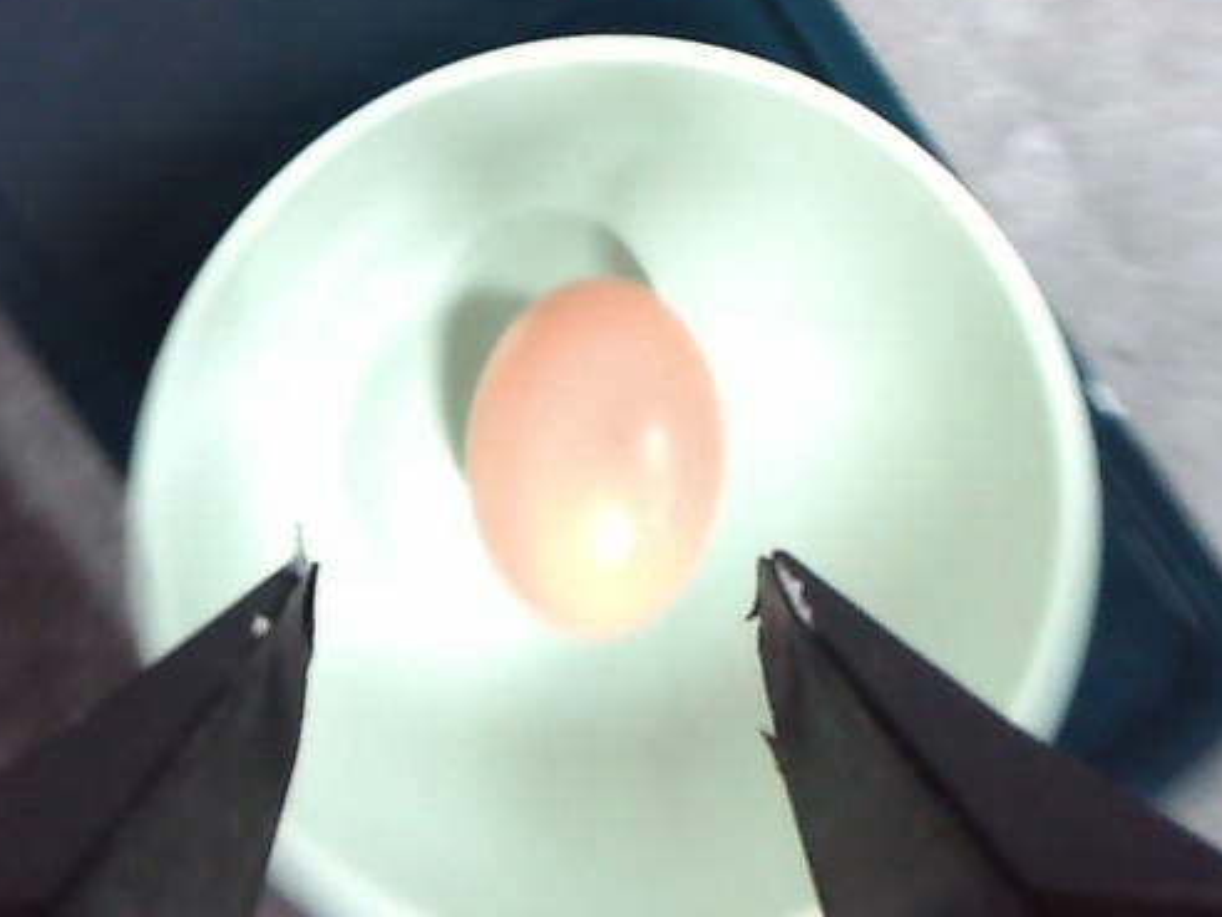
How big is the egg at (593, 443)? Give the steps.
True size ≈ 6.0 cm
Edge pixels: (593, 279), (593, 634)
Apparent size = 634 - 279 = 355 px
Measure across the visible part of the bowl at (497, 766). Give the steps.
True size ≈ 13.8 cm
Edge pixels: (132, 475), (1094, 475)
Apparent size = 1094 - 132 = 962 px
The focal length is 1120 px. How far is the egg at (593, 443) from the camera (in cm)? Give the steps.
Depth = focal length × true size / apparent size = 1120 × 6.0 / 355 = 18.9 cm
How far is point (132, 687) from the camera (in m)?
0.097
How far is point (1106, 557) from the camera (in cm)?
22.8
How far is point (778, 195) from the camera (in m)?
0.189
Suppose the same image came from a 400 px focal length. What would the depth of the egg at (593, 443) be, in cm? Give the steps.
Depth = focal length × true size / apparent size = 400 × 6.0 / 355 = 6.8 cm
